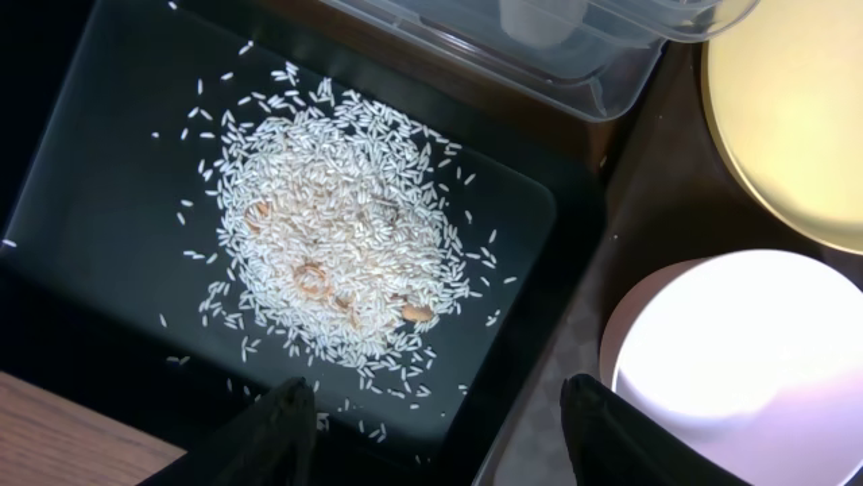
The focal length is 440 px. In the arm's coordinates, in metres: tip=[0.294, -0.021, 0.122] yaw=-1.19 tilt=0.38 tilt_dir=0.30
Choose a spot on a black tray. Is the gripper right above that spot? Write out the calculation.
Black tray: pixel (97, 263)
Spot straight below the gripper: (424, 291)
Error right in the image: about -0.167 m
Error up in the image: about 0.012 m
Image right, in the arm's axes = (cos(yaw), sin(yaw)) = (cos(-1.19), sin(-1.19)) = (0.372, -0.928)
Image up, in the arm's axes = (-sin(yaw), cos(yaw)) = (0.928, 0.372)
Move = error right * image right + error up * image up = -0.167 * (0.372, -0.928) + 0.012 * (0.928, 0.372) = (-0.051, 0.159) m
Goal = tip + move = (0.294, -0.021) + (-0.051, 0.159) = (0.243, 0.138) m
Distance to move = sqrt((-0.051)^2 + 0.159^2) = 0.167 m
Lined up (within 0.02 m)? 0.167 >= 0.02, so no
